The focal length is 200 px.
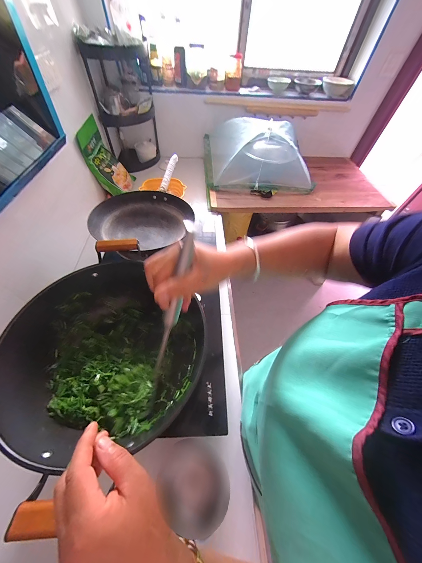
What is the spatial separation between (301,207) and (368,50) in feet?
4.546

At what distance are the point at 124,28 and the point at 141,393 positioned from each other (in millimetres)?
1374

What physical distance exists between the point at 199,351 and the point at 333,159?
1.807 m

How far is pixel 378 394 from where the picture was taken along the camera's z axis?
156 millimetres

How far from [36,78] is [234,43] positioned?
1251mm

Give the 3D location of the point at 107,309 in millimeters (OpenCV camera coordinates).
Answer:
(-254, 69, 482)

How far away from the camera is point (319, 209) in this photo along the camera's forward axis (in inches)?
42.89

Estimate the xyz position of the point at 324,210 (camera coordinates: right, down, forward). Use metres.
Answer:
(0.639, -0.398, 1.099)

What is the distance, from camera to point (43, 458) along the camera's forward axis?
26.3 cm

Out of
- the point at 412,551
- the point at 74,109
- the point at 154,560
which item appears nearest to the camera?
the point at 412,551

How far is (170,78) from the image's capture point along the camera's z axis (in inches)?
43.41

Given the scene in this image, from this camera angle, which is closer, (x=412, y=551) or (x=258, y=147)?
(x=412, y=551)

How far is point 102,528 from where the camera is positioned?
14.7 cm

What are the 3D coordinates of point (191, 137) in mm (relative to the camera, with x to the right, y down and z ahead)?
(-127, -921, 1252)

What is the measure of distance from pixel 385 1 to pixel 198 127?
107.3 cm

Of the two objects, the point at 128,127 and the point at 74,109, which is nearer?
the point at 74,109

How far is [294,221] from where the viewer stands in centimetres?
153.2

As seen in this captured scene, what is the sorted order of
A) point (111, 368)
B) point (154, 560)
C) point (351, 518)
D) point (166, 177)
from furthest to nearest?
point (166, 177) → point (111, 368) → point (154, 560) → point (351, 518)

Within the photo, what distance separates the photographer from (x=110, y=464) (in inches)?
7.22

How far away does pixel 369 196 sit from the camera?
114.0 cm

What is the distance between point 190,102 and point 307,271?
52.50 inches

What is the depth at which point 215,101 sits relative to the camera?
3.680 feet

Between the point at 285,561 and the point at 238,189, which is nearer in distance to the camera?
the point at 285,561
